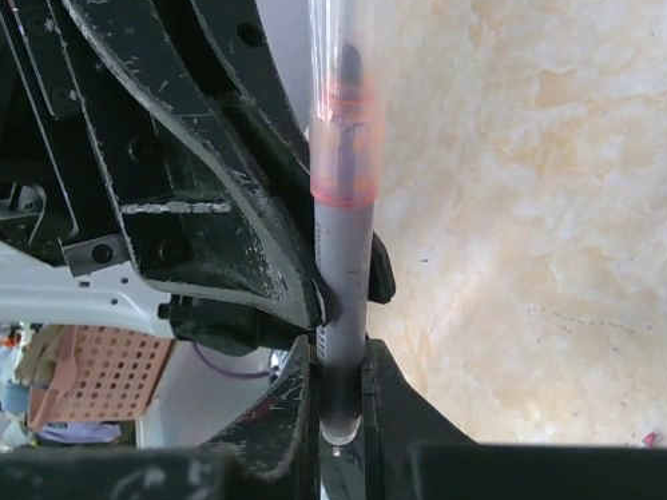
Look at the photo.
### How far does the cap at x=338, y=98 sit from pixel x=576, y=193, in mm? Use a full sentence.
Going straight from pixel x=576, y=193 to the cap at x=338, y=98 covers 275 mm.

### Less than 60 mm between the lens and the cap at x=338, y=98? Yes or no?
No

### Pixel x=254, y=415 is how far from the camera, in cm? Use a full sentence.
In camera coordinates, pixel x=254, y=415 has a depth of 8.7 cm.

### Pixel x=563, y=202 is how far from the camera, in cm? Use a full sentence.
Looking through the camera, pixel x=563, y=202 is about 31.9 cm away.

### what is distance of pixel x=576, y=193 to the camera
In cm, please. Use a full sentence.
The distance from the camera to pixel x=576, y=193 is 31.3 cm.

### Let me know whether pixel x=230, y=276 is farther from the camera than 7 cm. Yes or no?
Yes

